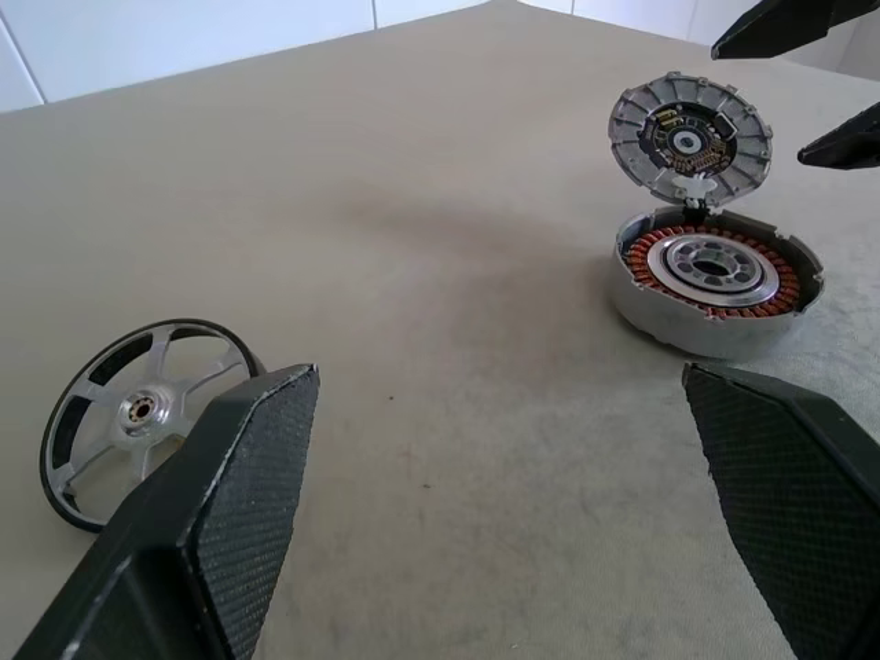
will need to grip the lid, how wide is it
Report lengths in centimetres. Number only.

8.6

